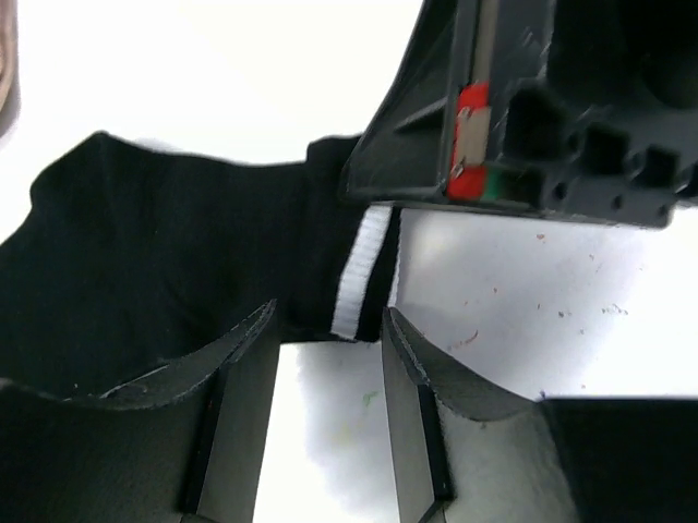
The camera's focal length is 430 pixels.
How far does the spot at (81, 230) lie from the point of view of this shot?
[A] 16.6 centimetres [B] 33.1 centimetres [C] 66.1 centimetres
A
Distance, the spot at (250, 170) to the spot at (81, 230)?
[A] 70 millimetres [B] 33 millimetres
A
